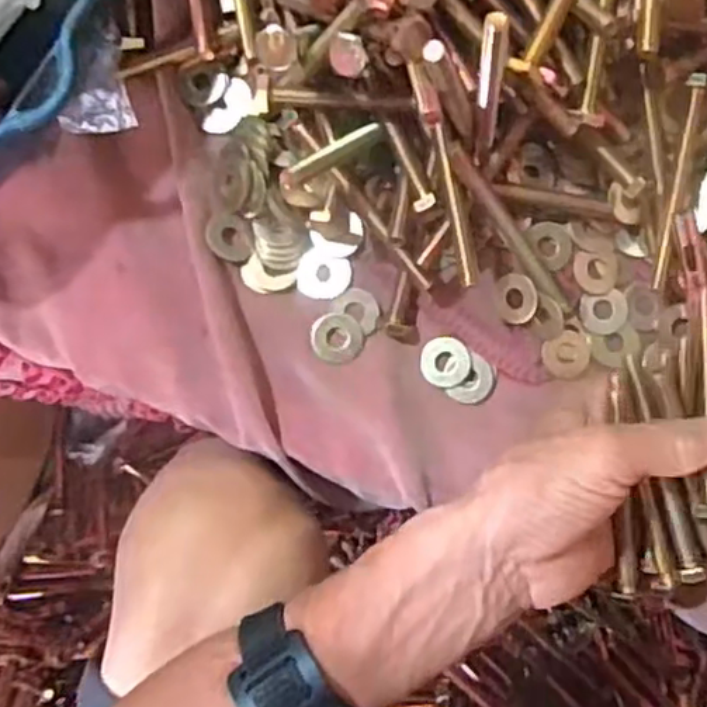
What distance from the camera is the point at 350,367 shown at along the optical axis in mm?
424

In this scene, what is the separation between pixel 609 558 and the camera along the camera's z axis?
0.38 meters

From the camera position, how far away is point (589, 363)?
418 mm

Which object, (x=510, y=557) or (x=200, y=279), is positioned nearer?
(x=510, y=557)

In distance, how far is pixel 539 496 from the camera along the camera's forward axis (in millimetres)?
337

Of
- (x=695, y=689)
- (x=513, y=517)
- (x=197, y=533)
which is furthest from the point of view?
(x=695, y=689)

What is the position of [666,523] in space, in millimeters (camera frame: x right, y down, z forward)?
(142, 77, 374)

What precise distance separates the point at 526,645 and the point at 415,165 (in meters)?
0.45

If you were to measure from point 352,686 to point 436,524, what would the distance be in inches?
2.94

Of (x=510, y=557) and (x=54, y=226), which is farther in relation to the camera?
(x=54, y=226)

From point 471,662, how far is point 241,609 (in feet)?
1.21

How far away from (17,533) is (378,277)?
566 millimetres

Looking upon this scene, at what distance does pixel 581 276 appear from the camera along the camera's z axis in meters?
0.42

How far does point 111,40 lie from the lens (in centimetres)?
43.4

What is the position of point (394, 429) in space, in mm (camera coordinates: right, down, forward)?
(21, 37, 416)

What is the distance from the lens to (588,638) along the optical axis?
2.284ft

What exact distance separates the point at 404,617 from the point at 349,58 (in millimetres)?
234

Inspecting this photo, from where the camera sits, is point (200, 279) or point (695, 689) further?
point (695, 689)

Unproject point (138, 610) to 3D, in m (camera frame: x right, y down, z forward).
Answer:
(-0.096, 0.117, 0.399)

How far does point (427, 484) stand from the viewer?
1.379 ft

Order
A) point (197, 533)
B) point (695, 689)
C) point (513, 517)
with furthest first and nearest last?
point (695, 689), point (197, 533), point (513, 517)

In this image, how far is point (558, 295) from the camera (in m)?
0.41

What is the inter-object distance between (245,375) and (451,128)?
0.15m
